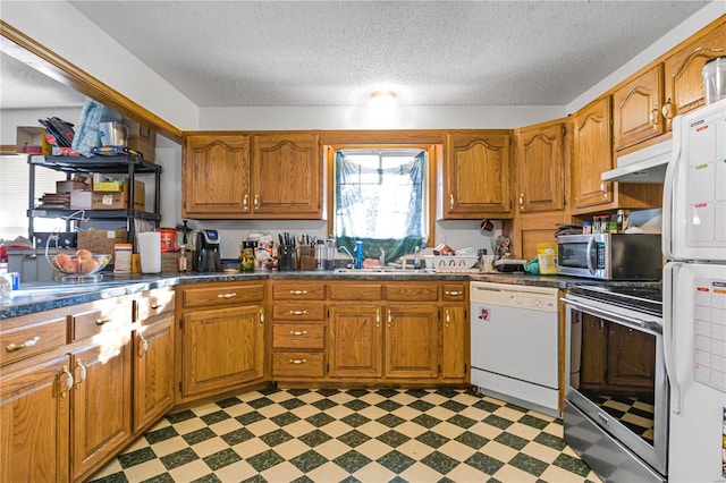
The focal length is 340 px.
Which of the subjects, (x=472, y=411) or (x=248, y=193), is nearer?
(x=472, y=411)

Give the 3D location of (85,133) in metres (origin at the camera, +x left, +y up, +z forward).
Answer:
(2.18, 0.85, 2.71)

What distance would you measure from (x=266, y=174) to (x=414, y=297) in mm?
1664

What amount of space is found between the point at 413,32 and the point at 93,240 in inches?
109

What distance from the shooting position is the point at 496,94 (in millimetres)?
3025

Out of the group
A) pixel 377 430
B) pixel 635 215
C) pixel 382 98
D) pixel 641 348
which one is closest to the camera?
pixel 641 348

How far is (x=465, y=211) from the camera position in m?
3.00

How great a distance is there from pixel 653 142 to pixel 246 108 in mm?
3189

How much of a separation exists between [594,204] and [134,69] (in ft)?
11.1

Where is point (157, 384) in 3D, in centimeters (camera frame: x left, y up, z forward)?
(123, -86, 205)

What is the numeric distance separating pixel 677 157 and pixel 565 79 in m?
1.85

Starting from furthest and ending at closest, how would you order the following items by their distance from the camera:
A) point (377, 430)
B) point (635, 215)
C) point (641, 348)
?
point (635, 215), point (377, 430), point (641, 348)

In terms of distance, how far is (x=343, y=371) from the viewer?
8.55ft

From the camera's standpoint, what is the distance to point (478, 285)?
8.44ft

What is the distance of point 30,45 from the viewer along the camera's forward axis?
1632 mm

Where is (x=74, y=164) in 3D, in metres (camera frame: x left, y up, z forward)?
(2.32, 0.62, 2.77)

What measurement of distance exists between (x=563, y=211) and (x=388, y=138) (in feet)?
5.10

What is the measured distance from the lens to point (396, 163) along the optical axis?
3.39 m

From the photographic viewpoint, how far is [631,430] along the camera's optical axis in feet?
4.88

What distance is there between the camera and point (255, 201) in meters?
3.02

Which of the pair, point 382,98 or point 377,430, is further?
point 382,98

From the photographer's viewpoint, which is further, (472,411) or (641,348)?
(472,411)

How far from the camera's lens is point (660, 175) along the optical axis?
2.06 metres
